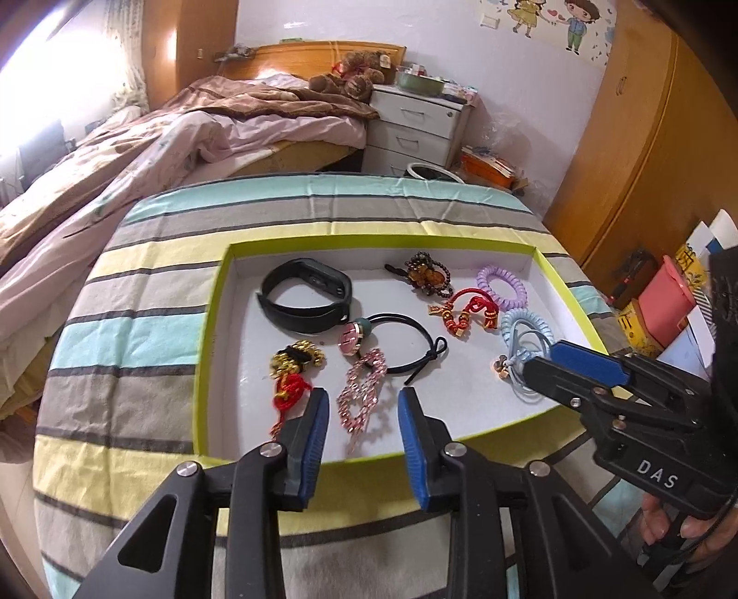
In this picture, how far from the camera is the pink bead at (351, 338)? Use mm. 168 millimeters
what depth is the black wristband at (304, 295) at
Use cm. 20 centimeters
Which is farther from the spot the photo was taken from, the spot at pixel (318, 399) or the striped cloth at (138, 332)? the striped cloth at (138, 332)
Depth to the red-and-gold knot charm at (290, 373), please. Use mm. 148 millimeters
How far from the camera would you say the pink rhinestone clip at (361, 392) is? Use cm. 16 centimeters
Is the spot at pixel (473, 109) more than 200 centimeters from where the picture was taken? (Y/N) N
